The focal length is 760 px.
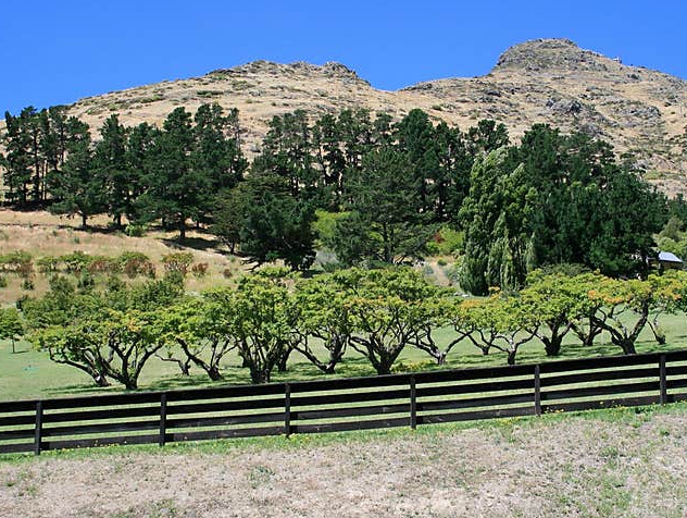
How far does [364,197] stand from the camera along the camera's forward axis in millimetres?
63570

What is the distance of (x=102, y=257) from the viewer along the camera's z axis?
61658 mm

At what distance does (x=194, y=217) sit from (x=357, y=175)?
17451mm

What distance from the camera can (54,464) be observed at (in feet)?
46.5

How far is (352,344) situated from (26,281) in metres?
38.6

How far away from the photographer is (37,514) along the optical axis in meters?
12.5

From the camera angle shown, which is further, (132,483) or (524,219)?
(524,219)

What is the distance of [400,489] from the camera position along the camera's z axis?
1261cm

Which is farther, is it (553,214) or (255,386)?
(553,214)

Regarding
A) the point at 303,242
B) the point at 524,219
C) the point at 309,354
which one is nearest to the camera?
the point at 309,354

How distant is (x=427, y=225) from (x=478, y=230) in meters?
16.2

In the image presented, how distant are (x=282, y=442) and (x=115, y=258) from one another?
51263mm

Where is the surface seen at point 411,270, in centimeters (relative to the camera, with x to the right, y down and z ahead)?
(252, 42, 2823)

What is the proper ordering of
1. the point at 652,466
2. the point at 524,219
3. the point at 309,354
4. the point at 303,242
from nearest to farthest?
1. the point at 652,466
2. the point at 309,354
3. the point at 524,219
4. the point at 303,242

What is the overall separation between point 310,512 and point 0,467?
624 cm

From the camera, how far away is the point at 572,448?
44.3 feet

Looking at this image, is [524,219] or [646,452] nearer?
[646,452]

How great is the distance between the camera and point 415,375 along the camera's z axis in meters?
15.0

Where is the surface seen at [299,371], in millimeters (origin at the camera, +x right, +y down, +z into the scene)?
(-1636, 4176, 28237)

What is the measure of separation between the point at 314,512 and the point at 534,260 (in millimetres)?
41827

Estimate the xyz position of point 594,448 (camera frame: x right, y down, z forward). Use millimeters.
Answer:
(4419, 3345, 13430)

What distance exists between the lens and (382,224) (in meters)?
63.9

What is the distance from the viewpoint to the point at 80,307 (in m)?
28.6
